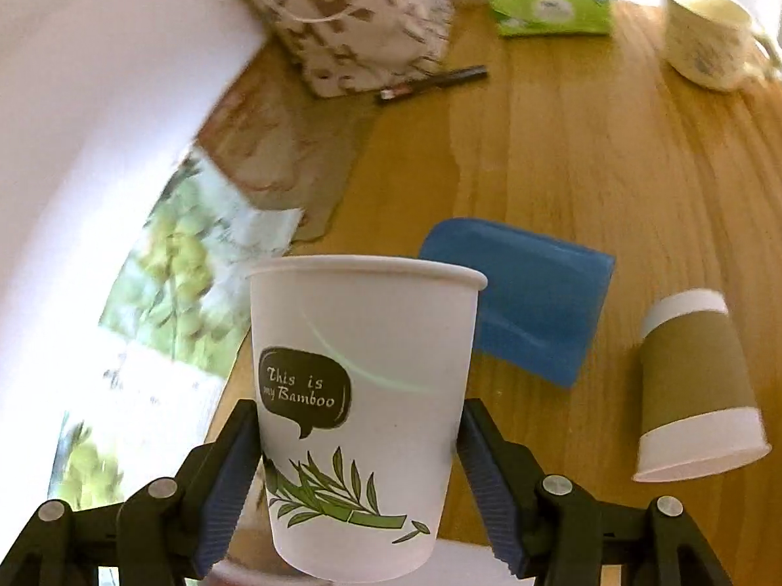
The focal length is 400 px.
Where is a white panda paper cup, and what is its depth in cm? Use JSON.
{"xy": [360, 343], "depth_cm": 9.0}
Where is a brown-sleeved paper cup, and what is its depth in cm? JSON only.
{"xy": [685, 444], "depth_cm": 11.8}
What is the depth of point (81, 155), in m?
0.207
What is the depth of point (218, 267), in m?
0.335
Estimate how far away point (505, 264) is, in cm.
19.2
